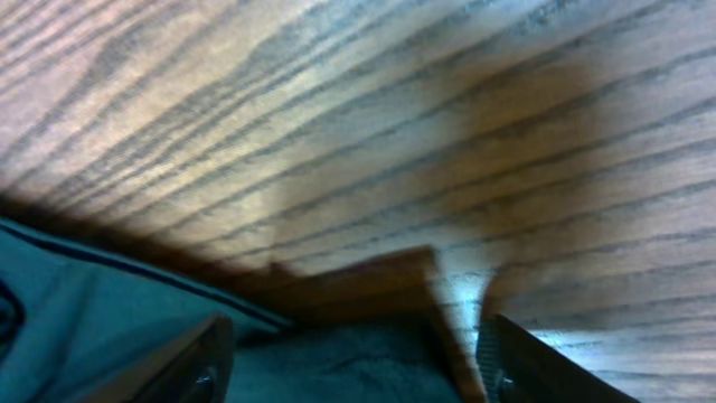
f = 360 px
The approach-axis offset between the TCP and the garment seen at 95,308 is 40 mm.
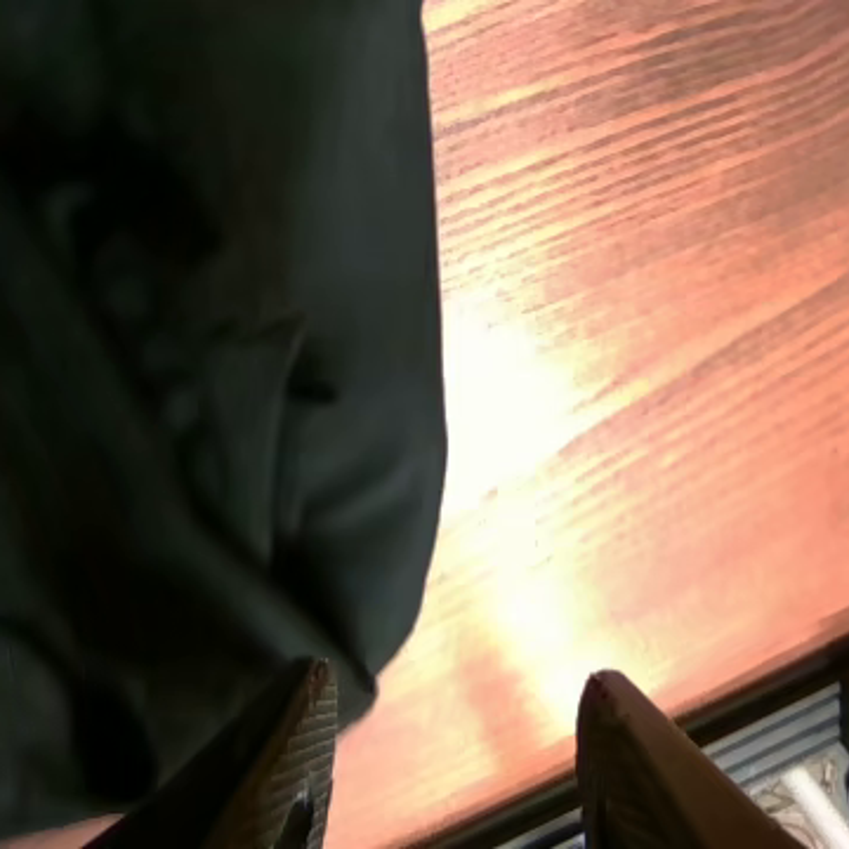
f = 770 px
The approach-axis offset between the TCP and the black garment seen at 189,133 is 81 mm.
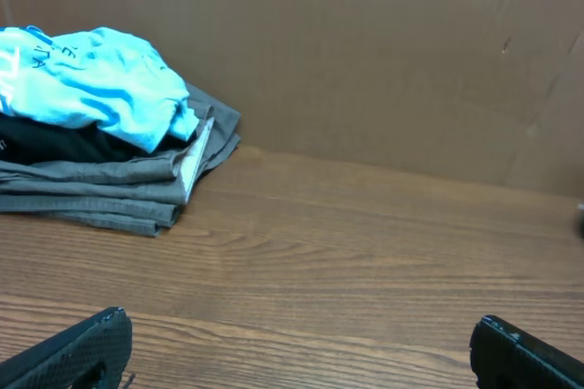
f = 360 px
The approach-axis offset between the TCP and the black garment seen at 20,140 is 263 mm.
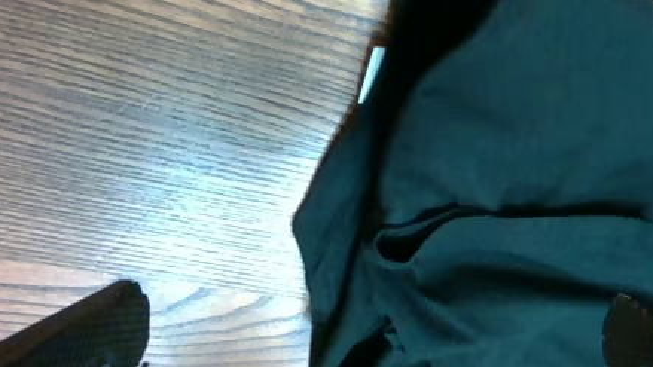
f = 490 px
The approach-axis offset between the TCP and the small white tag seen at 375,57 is 122 mm.
